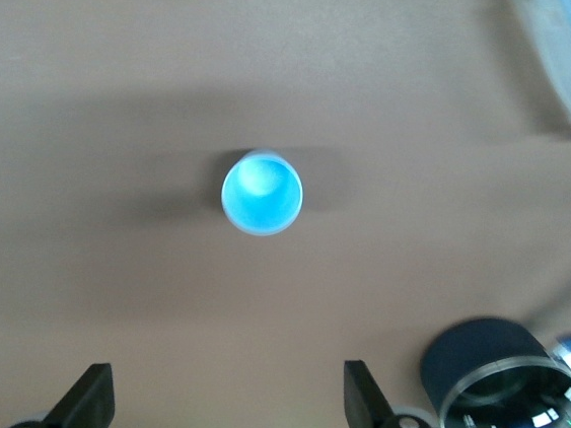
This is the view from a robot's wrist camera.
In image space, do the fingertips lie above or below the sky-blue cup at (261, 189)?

below

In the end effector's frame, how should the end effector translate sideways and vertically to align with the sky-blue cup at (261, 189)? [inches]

0.8 in to the right, 2.6 in up

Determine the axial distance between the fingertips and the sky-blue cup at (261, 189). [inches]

about 11.7 in

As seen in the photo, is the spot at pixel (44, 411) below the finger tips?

yes

